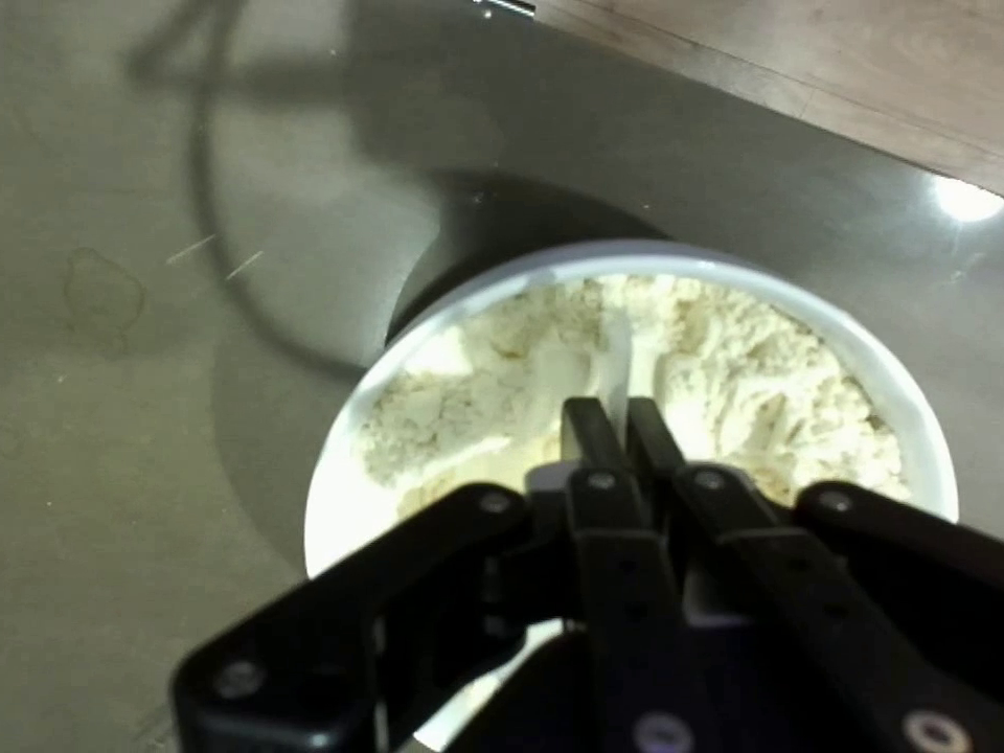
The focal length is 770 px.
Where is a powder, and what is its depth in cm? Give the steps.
Location: (768, 409)
Edge pixels: (377, 400), (857, 384)
Size in the image = √((857 − 377)² + (400 − 384)²) = 480 px
Physical size ≈ 11.5 cm
Distance from the camera = focal length × physical size ÷ size in the image = 770 × 11.5 ÷ 480 = 18.4 cm
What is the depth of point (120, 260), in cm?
24.3
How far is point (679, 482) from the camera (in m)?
0.13
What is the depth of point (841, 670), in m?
0.08
